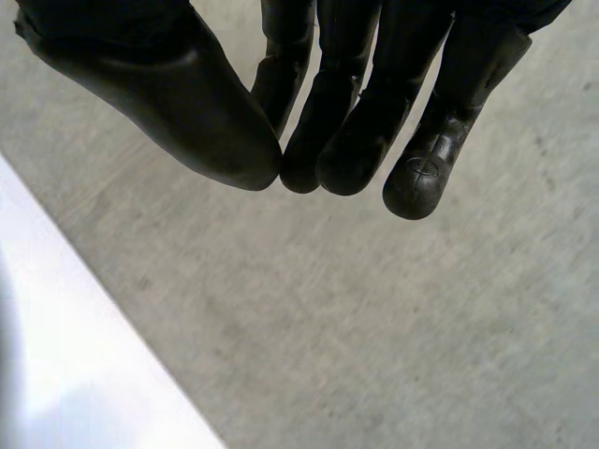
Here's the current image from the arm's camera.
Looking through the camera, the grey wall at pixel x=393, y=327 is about 70.3 cm away.
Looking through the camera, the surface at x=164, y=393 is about 69.2 cm away.
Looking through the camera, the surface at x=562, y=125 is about 66.9 cm away.
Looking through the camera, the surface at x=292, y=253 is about 71.7 cm away.
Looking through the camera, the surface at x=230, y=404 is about 73.3 cm away.
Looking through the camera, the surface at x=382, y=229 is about 70.2 cm away.
